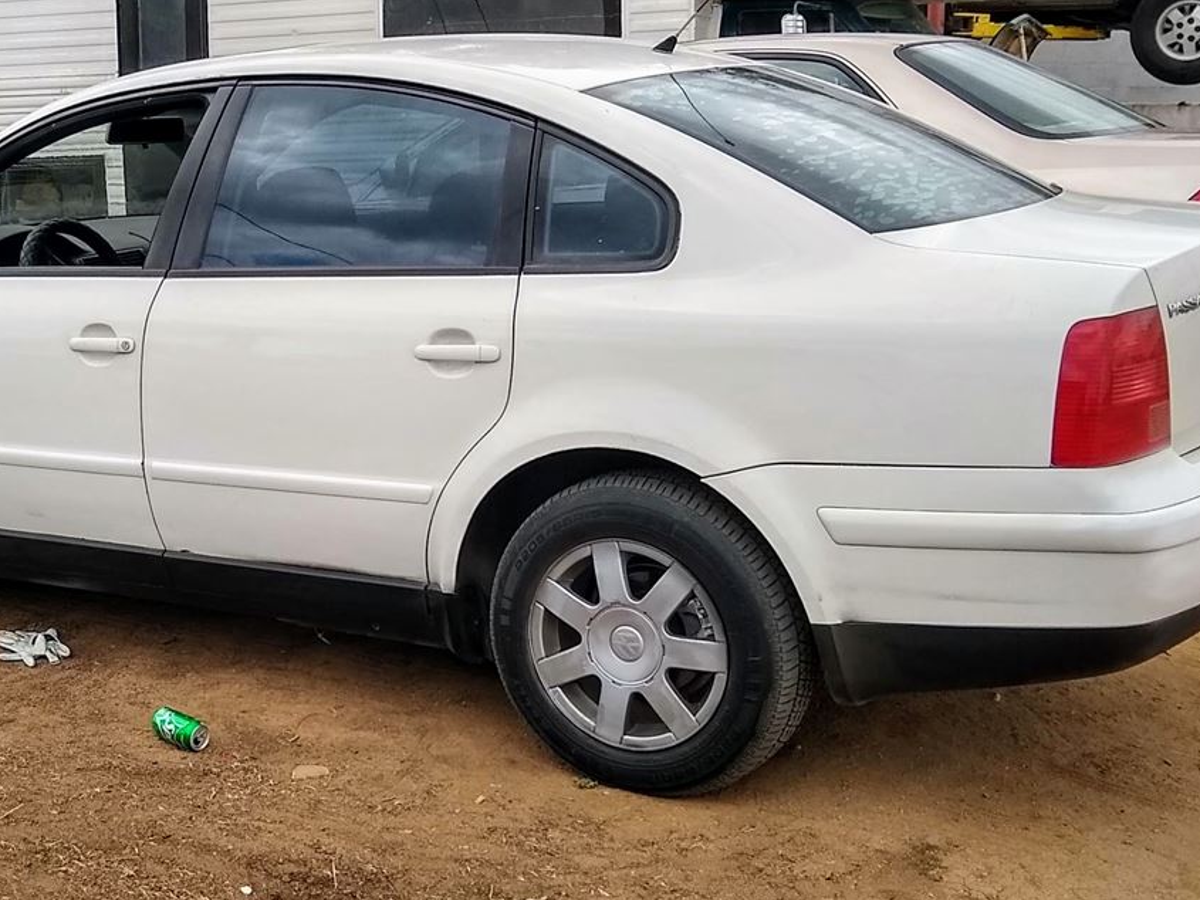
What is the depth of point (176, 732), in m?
4.219
